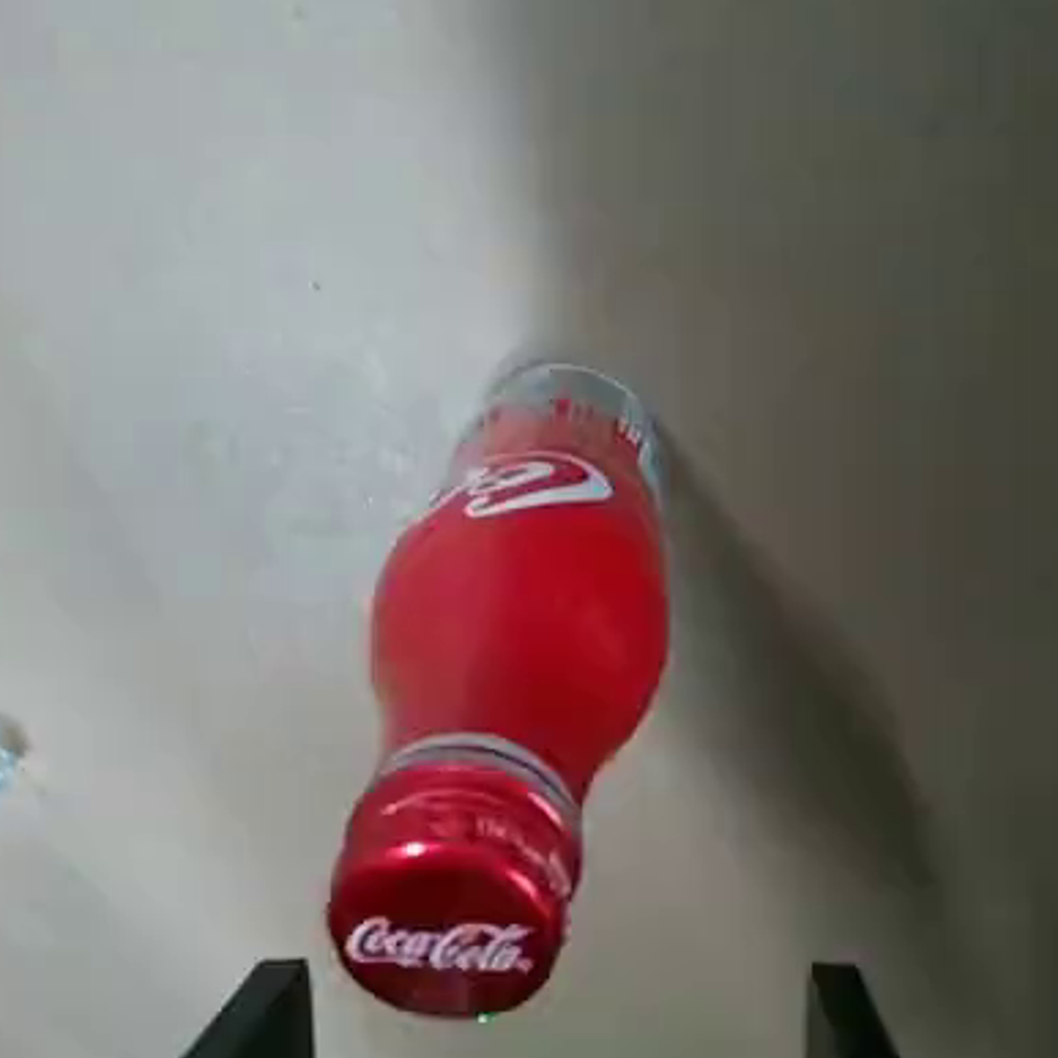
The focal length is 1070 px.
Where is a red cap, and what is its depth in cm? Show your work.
Pixel: (460, 846)
Edges: (426, 1011), (482, 755)
Apparent size = √((482 − 426)² + (1011 − 755)²) = 262 px
Physical size ≈ 3.0 cm
Distance = focal length × physical size ÷ apparent size = 1070 × 3.0 ÷ 262 = 12.3 cm
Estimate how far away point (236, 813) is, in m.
0.340
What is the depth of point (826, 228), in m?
0.254
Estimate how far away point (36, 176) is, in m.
0.256
